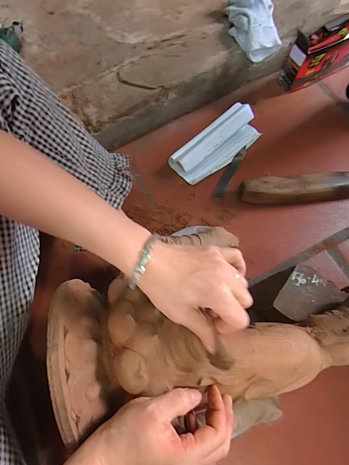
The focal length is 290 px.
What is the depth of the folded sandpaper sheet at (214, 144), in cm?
63.3
